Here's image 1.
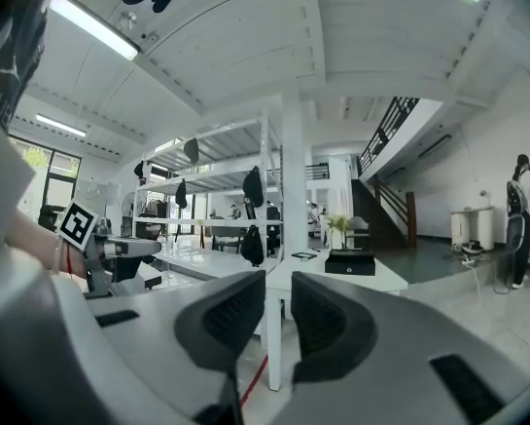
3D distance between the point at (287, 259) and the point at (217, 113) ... 2.22 meters
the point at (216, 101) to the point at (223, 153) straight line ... 1.10 meters
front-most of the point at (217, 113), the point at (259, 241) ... The point at (259, 241)
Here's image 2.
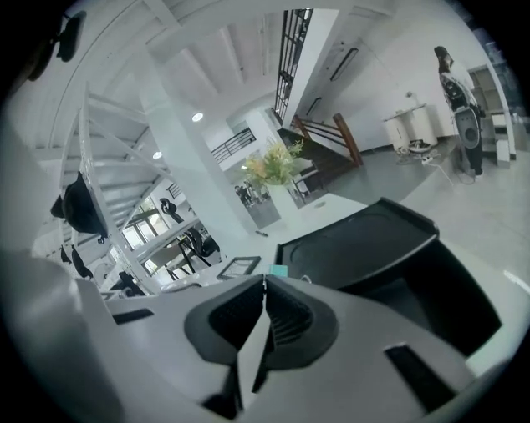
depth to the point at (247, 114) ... 5.10 meters
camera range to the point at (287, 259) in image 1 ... 0.99 meters
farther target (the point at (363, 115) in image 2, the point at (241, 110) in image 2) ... The point at (241, 110) in image 2
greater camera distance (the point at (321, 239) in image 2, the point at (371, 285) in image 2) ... The point at (321, 239) in image 2
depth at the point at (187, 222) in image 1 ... 1.27 meters
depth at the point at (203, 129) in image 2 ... 5.03 meters
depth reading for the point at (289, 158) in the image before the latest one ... 1.43 meters
